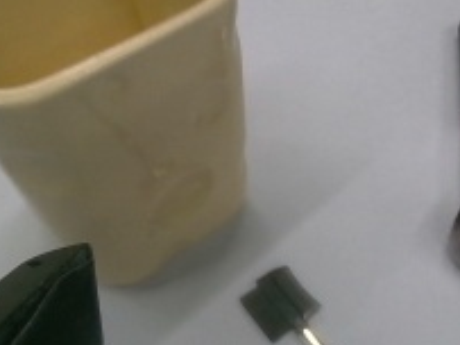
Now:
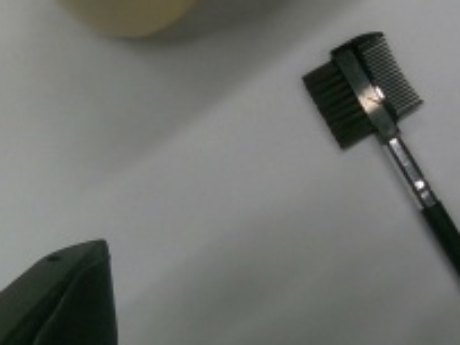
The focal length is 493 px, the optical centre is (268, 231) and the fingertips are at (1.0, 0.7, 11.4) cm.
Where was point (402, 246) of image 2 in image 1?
out of view
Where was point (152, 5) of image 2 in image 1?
[140, 262]
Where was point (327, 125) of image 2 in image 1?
[260, 328]
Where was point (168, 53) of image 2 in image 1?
[149, 294]
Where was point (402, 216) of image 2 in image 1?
out of view
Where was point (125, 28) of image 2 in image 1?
[120, 277]
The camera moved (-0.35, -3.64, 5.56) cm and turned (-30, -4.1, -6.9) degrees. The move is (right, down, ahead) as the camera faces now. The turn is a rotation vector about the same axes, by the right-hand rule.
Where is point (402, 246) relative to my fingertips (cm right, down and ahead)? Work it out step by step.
In image 1: out of view, so can't triangulate
Depth by eye: about 13.5 cm
Right of the camera = (x - centre x) * depth / focal length = (402 - 268) * 13.5 / 493 = 3.7 cm
Down from the camera = (y - centre y) * depth / focal length = (246 - 231) * 13.5 / 493 = 0.4 cm
From the fingertips = (right, down, depth) - fingertips = (3.7, 0.4, 13.5) - (1.0, 0.7, 11.4) = (2.7, -0.3, 2.1) cm
Is that point where the fingertips would close? no
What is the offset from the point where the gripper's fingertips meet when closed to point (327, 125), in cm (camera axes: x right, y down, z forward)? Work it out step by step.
In image 1: (260, 328)
Lens distortion: small
Corrected for the turn = (260, 328) rotated by (30, 4.1, 6.9) degrees = (301, 64)
Disparity in y = 64 - 125 = -61 px
Pixels from centre = 64 - 231 = -167 px
Depth = (focal length * move down - pixels from centre * move ahead) / disparity = (493 * (-3.64) - (-167) * 5.56) / (-61) = (-1794.52 - (-928.52)) / (-61) = -866 / (-61) = 14.2 cm
Right of the camera = (x - centre x) * depth / focal length = (327 - 268) * 14.2 / 493 = 1.7 cm
Down from the camera = (y - centre y) * depth / focal length = (125 - 231) * 14.2 / 493 = -3.1 cm
From the fingertips = (right, down, depth) - fingertips = (1.7, -3.1, 14.2) - (1.0, 0.7, 11.4) = (0.7, -3.8, 2.8) cm
Is that point where the fingertips would close? no
